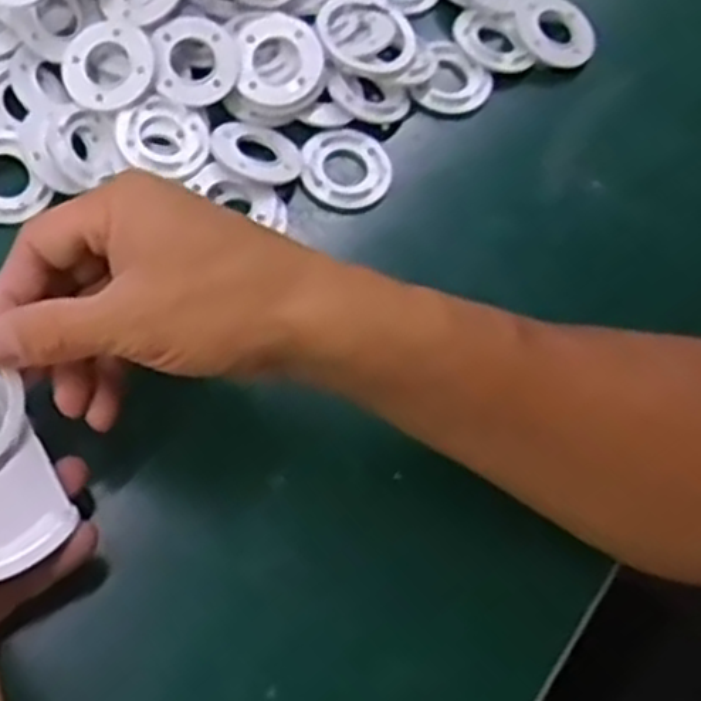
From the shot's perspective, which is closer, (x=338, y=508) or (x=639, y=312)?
(x=338, y=508)

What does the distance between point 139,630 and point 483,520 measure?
14.2cm

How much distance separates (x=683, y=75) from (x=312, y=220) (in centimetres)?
23.7

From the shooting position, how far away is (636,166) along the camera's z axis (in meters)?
0.508

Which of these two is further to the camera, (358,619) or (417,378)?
(358,619)

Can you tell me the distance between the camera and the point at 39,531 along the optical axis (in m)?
0.353

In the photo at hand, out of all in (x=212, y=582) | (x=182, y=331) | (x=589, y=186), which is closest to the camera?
(x=182, y=331)

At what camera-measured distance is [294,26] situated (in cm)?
46.6

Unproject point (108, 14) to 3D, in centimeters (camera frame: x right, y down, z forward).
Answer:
(-11.5, -16.1, 45.6)

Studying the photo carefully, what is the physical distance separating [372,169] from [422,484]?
157 mm

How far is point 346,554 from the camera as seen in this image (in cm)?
40.6

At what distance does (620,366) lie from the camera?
0.368 m

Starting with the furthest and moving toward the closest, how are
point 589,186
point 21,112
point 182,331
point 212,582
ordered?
point 589,186 > point 21,112 > point 212,582 > point 182,331

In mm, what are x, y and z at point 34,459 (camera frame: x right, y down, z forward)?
(-118, 41, 360)

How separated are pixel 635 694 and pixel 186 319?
342 mm

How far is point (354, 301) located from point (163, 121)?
17.0cm

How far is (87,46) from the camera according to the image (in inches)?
17.59

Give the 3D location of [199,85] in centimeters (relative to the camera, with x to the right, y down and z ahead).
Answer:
(-7.1, -12.5, 45.7)

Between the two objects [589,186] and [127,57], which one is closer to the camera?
[127,57]

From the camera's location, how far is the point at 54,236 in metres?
0.345

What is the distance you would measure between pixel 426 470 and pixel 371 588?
0.052 metres

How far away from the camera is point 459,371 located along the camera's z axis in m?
0.351

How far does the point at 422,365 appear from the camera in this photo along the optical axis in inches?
13.70
